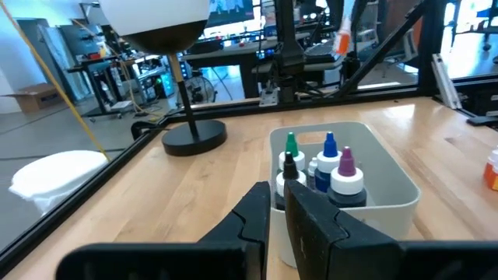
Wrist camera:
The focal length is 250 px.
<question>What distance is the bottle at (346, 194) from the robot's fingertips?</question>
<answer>about 0.141 metres</answer>
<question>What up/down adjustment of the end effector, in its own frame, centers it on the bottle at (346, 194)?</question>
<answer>0.065 metres down</answer>
